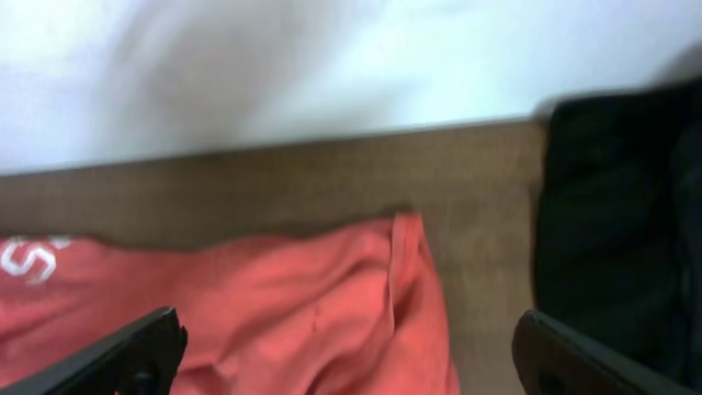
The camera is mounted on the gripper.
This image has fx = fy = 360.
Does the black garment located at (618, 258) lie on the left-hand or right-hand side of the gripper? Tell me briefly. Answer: The answer is right.
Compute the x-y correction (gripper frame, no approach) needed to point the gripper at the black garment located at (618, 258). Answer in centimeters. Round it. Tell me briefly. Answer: Move 16cm to the right and 5cm down.
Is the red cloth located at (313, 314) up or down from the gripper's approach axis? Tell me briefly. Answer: Go down.
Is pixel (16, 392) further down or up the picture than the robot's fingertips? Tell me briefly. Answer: Pixel (16, 392) is further down in the picture.
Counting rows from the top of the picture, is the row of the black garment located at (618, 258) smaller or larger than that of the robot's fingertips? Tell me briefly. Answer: The row number is smaller for the black garment located at (618, 258).
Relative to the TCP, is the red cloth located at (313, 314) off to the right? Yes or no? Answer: No
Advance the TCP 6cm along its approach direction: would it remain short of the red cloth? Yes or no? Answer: Yes
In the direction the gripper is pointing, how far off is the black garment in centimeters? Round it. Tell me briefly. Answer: Approximately 11cm.
